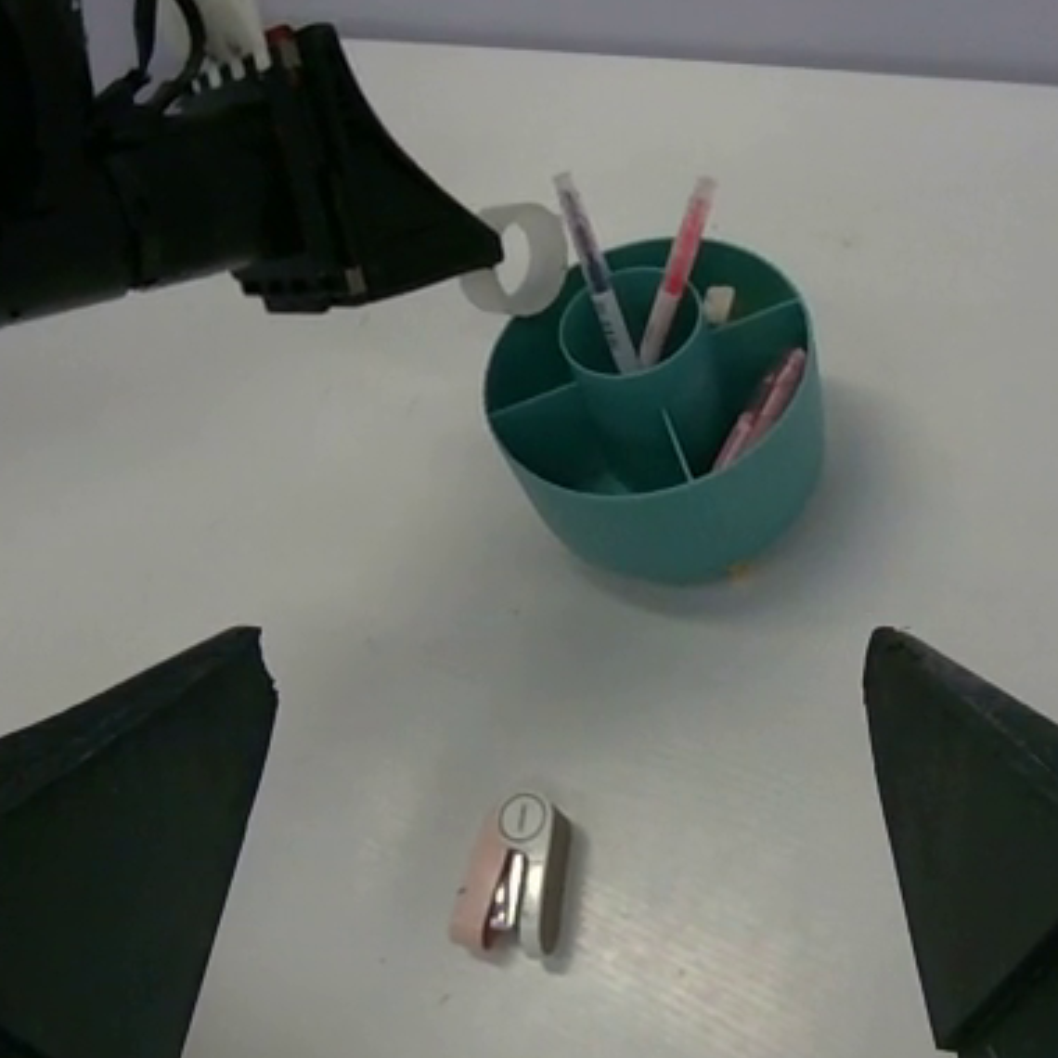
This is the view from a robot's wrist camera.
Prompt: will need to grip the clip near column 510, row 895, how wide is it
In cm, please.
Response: about 3.9 cm

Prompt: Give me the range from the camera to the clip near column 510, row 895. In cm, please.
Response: about 44.2 cm

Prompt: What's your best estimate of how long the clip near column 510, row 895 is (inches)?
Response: about 2.2 in

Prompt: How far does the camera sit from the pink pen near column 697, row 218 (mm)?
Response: about 431 mm

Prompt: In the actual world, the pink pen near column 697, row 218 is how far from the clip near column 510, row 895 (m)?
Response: about 0.281 m

